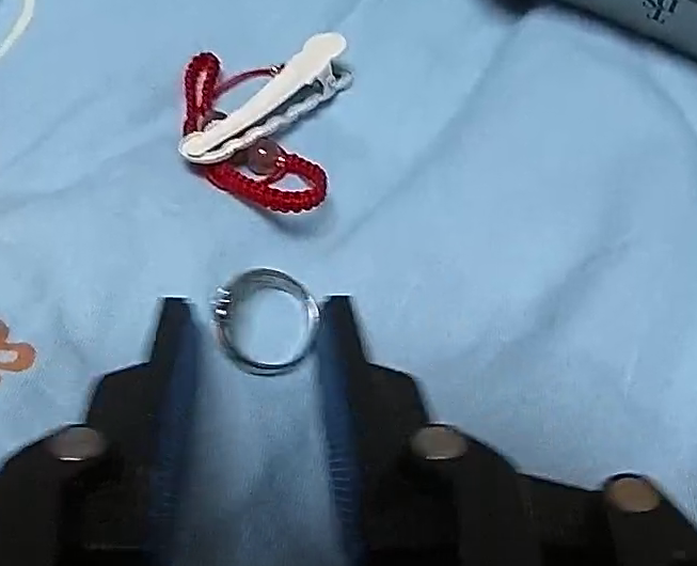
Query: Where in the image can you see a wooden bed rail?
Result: I can't tell, because I don't see any wooden bed rail.
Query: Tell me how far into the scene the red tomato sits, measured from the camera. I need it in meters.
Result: This image doesn't seem to have a red tomato in it.
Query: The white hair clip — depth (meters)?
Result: 0.152 metres
